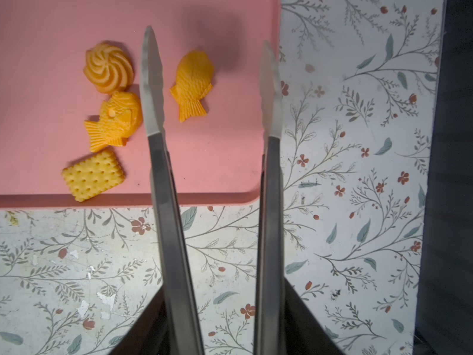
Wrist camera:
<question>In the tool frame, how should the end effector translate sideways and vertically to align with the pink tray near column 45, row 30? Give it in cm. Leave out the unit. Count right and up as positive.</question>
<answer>[-16.3, 11.6]</answer>
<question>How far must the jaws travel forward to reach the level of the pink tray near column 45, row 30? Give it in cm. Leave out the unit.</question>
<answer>14.5</answer>
